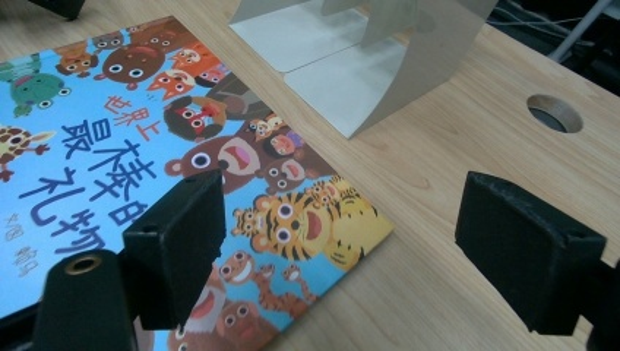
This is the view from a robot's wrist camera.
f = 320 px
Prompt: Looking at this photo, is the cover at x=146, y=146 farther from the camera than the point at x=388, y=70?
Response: no

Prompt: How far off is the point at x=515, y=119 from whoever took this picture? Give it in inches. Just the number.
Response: 10.9

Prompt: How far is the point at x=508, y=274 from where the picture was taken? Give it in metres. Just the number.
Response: 0.079

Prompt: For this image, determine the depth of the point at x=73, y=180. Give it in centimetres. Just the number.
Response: 18.1

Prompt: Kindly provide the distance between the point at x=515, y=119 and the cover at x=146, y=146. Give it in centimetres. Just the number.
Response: 29.4

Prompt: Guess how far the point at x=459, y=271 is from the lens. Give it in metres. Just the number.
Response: 0.189

